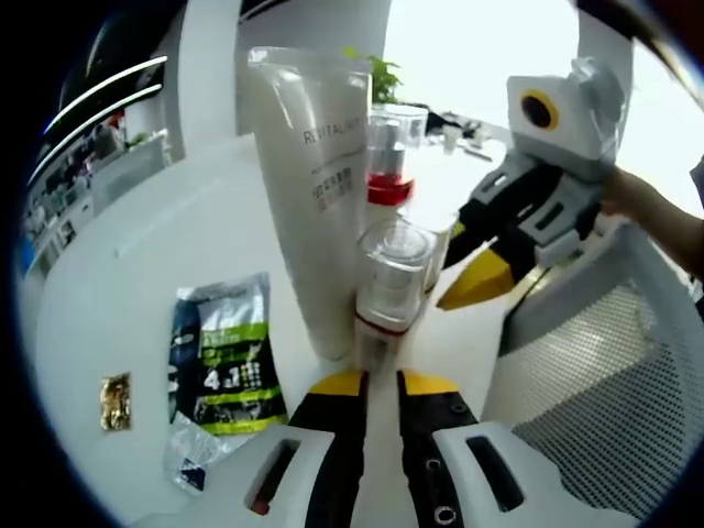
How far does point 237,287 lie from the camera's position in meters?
0.213

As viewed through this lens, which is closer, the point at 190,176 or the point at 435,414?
the point at 435,414

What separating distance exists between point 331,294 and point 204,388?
5.93 inches

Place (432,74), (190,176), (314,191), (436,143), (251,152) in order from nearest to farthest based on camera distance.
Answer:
(314,191) → (190,176) → (251,152) → (436,143) → (432,74)

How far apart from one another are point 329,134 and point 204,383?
197 mm

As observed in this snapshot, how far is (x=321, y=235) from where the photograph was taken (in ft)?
0.249

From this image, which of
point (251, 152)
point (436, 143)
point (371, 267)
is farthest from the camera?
point (436, 143)

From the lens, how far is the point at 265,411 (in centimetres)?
13.3

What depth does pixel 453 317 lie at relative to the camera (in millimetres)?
211

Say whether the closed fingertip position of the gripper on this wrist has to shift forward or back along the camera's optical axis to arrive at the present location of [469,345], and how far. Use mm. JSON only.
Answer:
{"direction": "forward", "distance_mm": 65}

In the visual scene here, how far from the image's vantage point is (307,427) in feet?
0.210

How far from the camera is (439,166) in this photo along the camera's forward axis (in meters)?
0.554

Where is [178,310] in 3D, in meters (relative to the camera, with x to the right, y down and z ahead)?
(-0.208, 0.042, 0.180)

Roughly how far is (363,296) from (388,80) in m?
0.892

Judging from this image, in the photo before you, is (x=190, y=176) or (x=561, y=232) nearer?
(x=561, y=232)

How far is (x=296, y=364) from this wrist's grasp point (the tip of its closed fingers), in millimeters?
75

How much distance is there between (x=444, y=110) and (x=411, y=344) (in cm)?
150.8

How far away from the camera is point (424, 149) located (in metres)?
0.689

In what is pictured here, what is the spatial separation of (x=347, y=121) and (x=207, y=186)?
528 mm

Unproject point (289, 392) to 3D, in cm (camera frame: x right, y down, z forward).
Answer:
(-6.3, 9.0, 14.8)

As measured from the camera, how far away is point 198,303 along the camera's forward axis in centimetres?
19.1

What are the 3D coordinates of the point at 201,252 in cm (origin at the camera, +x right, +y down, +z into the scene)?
(-23.1, -2.5, 25.0)

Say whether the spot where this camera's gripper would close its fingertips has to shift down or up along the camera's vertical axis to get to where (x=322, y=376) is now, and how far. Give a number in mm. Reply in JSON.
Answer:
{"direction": "down", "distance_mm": 30}

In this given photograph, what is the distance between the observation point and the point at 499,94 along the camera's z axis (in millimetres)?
1302

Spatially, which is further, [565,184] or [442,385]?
[565,184]

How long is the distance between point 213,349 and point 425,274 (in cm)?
18.5

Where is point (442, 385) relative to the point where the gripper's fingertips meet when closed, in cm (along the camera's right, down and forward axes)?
(3.0, -0.5, -4.1)
